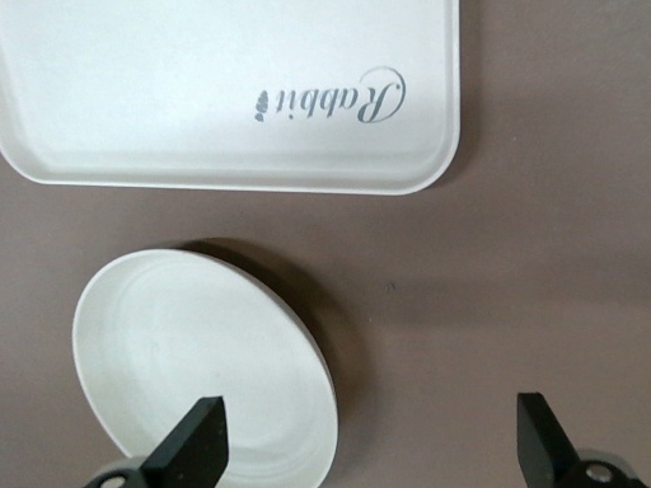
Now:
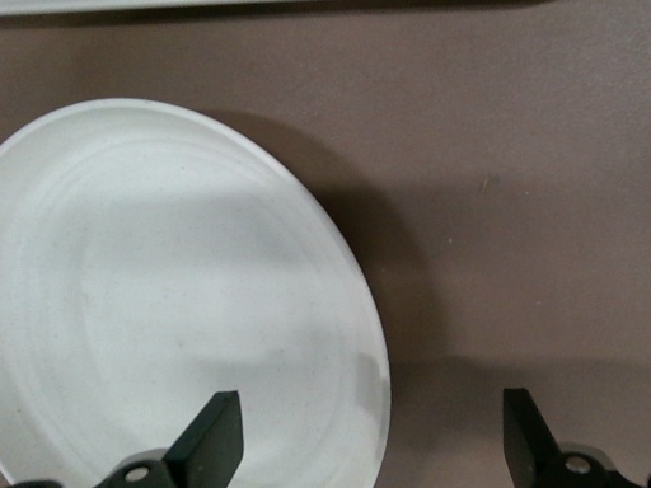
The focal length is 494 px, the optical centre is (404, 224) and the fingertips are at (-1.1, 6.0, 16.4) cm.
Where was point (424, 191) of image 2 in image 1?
[351, 289]
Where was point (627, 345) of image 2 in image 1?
[476, 379]
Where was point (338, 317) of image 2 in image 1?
[308, 362]
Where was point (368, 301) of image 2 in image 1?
[320, 356]
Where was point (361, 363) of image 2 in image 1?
[324, 388]
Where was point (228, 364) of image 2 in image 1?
[247, 384]
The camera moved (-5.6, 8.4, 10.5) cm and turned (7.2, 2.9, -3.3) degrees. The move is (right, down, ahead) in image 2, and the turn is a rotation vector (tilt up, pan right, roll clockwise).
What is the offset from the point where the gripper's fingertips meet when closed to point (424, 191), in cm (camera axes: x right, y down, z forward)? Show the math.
Match in image 1: (351, 289)
Lens distortion: small
Corrected for the turn = (351, 289) rotated by (-7.2, -2.9, 3.3) degrees = (318, 350)
Parallax in y = 350 - 191 = 159 px
Pixels from centre = 350 - 224 = 126 px
Depth = (focal length * move down - pixels from centre * move ahead) / parallax = (494 * 8.4 - 126 * 10.5) / 159 = (4149.6 - 1323) / 159 = 2826.6 / 159 = 17.8 cm
Right of the camera = (x - centre x) * depth / focal length = (424 - 404) * 17.8 / 494 = 0.7 cm
Down from the camera = (y - centre y) * depth / focal length = (191 - 224) * 17.8 / 494 = -1.2 cm
Offset = (right, down, depth) - fingertips = (0.7, -1.2, 17.8) - (-1.1, 6.0, 16.4) = (1.8, -7.2, 1.4) cm
Between the fingers? no
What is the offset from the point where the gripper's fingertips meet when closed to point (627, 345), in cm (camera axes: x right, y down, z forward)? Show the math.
Match in image 1: (476, 379)
Lens distortion: small
Corrected for the turn = (476, 379) rotated by (-7.2, -2.9, 3.3) degrees = (442, 453)
Parallax in x = 442 - 627 = -185 px
Pixels from centre = 442 - 404 = 38 px
Depth = (focal length * move right - pixels from centre * move ahead) / parallax = (494 * (-5.6) - 38 * 10.5) / (-185) = (-2766.4 - 399) / (-185) = -3165.4 / (-185) = 17.1 cm
Right of the camera = (x - centre x) * depth / focal length = (627 - 404) * 17.1 / 494 = 7.7 cm
Down from the camera = (y - centre y) * depth / focal length = (345 - 224) * 17.1 / 494 = 4.2 cm
Offset = (right, down, depth) - fingertips = (7.7, 4.2, 17.1) - (-1.1, 6.0, 16.4) = (8.8, -1.8, 0.7) cm
Between the fingers? no
